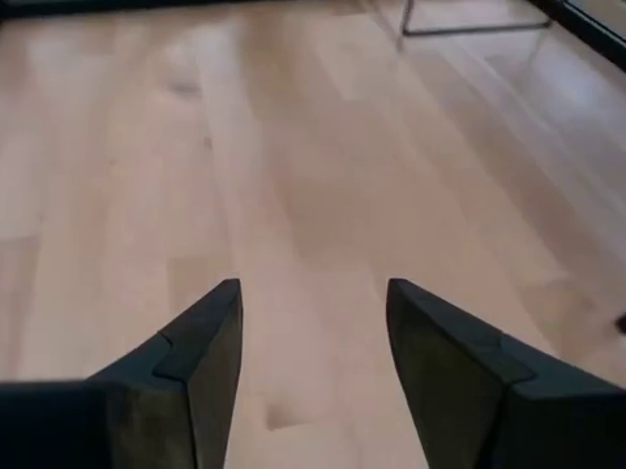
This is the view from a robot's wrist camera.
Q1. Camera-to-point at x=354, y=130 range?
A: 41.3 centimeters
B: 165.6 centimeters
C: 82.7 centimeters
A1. A: 41.3 centimeters

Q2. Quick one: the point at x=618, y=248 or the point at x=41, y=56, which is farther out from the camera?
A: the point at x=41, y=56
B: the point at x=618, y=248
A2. A: the point at x=41, y=56

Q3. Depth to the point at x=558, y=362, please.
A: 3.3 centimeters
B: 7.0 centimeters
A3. B: 7.0 centimeters

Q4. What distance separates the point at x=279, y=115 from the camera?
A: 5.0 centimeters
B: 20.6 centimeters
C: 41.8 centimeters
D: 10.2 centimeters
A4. C: 41.8 centimeters

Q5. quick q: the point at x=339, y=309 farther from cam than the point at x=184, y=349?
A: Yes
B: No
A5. A: Yes

